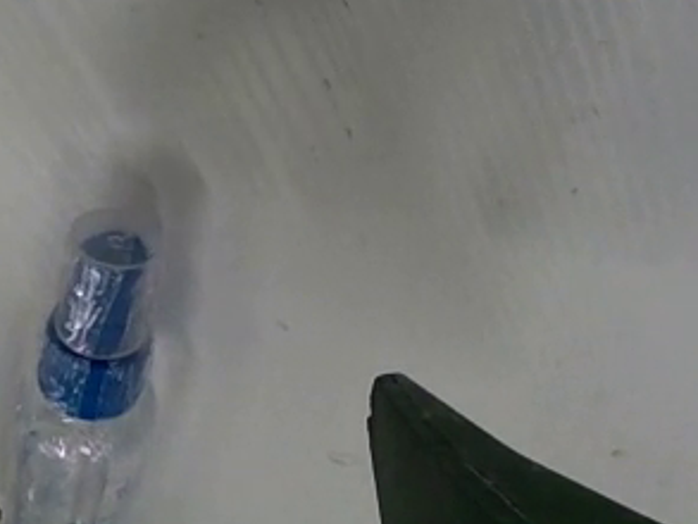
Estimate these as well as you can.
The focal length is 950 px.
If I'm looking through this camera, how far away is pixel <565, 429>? 20.4 cm
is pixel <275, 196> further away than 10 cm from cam yep
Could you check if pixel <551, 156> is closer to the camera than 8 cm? nope
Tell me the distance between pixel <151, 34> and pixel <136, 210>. 4.0 cm
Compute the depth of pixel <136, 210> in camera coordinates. 18.5 cm
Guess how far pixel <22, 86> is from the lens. 17.0 cm
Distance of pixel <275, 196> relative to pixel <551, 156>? 4.9 cm
